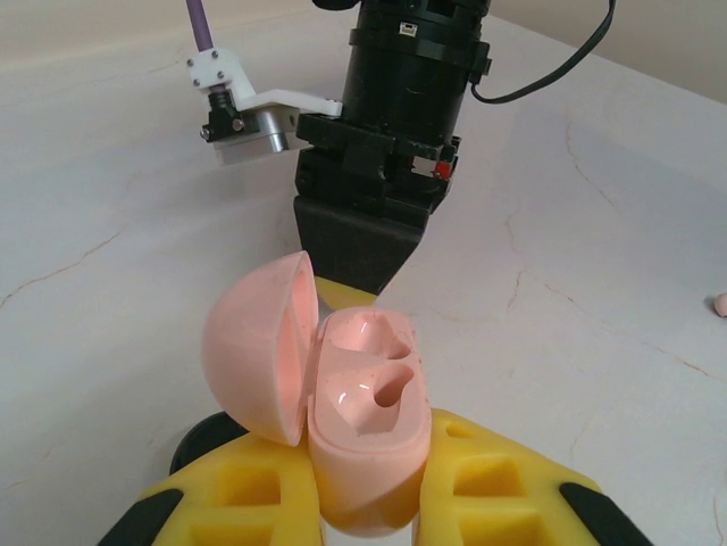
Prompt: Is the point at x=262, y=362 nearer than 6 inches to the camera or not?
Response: Yes.

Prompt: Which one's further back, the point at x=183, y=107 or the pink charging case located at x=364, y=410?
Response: It would be the point at x=183, y=107.

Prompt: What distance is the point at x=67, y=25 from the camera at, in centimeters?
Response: The camera is 46.0 centimeters from the point at x=67, y=25.

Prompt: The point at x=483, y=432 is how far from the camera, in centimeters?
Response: Maybe 7.7 centimeters.

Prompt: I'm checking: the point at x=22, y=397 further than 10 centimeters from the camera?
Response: Yes.

